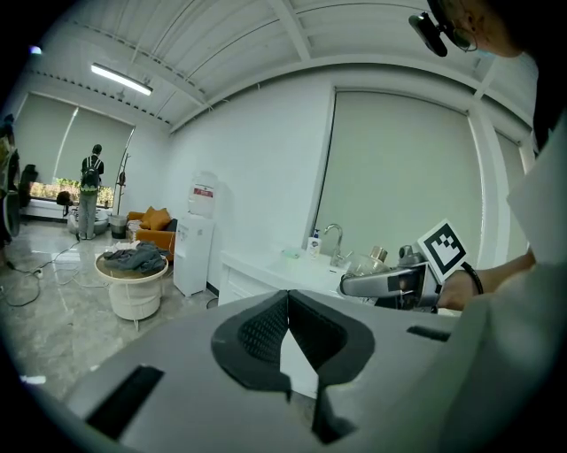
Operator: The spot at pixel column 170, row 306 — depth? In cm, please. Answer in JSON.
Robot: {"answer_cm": 94}
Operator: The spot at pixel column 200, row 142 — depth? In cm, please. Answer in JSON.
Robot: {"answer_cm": 179}
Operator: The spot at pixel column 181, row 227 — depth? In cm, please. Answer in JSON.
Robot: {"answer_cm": 118}
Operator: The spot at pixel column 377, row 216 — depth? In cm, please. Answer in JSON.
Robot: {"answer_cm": 92}
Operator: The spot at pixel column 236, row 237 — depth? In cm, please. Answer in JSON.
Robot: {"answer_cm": 124}
